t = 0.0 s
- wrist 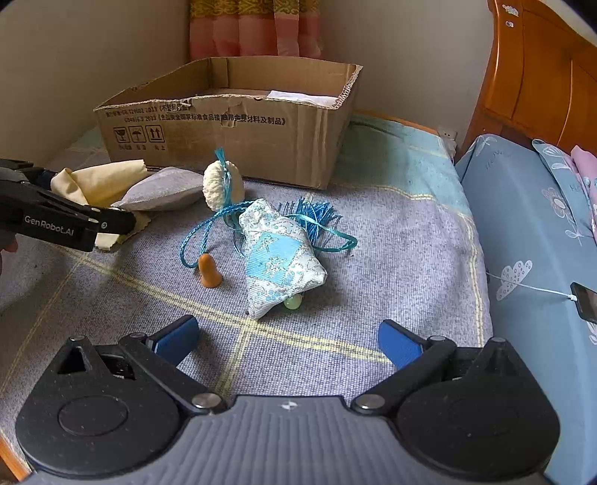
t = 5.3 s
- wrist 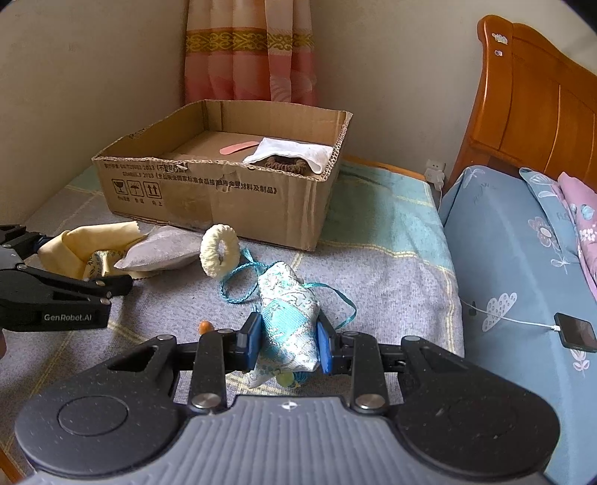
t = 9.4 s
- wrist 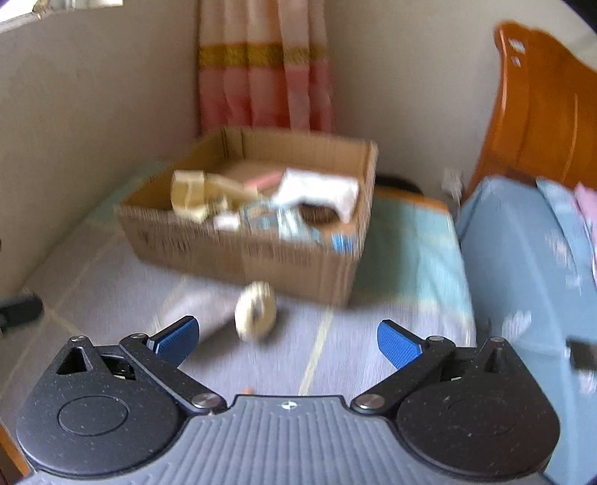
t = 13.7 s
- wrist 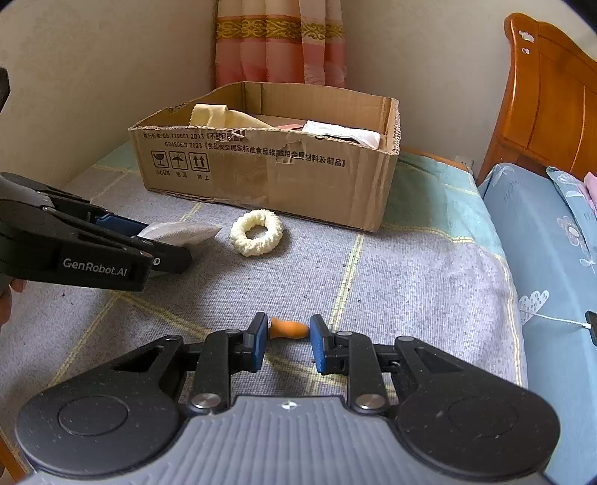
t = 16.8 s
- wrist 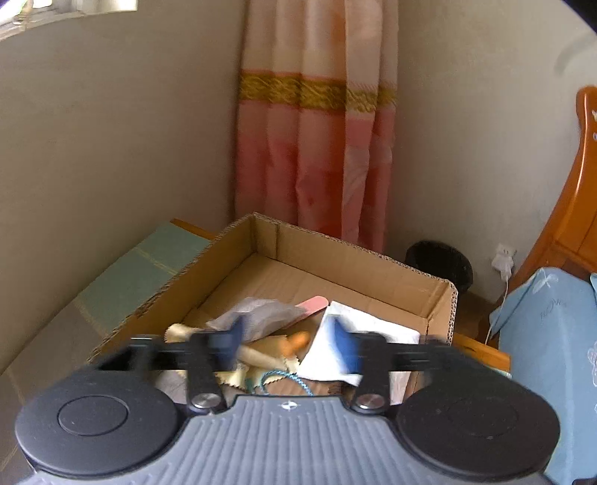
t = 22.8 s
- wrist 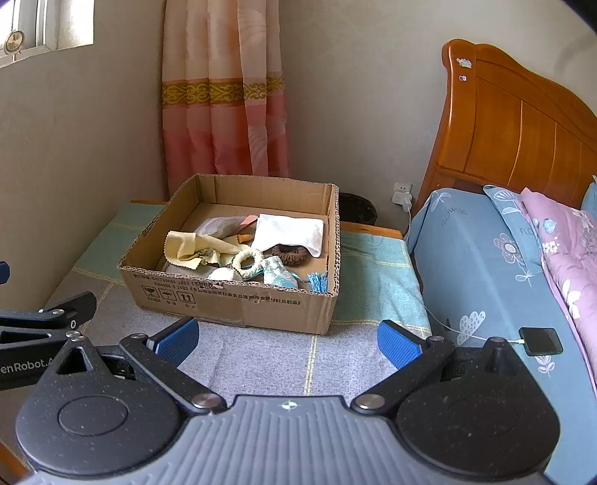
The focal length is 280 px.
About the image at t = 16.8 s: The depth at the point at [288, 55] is 16.8 inches.
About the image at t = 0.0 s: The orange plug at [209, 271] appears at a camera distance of 6.3 inches.
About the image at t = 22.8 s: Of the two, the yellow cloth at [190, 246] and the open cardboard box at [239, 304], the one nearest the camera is the open cardboard box.
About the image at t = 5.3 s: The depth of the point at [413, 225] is 11.5 inches.
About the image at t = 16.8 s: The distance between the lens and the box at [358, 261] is 11.7 inches.
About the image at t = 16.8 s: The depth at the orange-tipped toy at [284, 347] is 10.0 inches.
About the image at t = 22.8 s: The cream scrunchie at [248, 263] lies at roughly 14.9 inches from the camera.
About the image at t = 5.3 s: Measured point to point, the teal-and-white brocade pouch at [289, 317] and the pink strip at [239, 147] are 12.7 inches apart.
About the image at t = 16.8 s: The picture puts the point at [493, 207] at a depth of 29.8 inches.
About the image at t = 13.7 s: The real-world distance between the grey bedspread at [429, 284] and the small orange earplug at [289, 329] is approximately 4.4 inches.
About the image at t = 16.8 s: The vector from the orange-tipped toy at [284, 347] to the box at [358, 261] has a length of 4.8 inches.
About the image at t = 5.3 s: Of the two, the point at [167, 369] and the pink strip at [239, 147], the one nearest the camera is the point at [167, 369].
